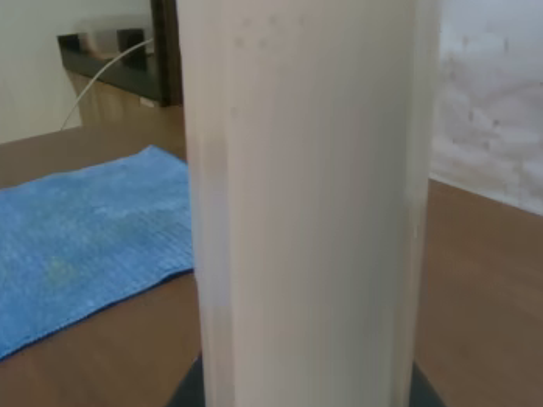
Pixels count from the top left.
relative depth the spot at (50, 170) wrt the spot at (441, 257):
24 centimeters
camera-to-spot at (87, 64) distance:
145 centimeters
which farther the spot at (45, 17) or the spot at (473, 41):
The spot at (45, 17)
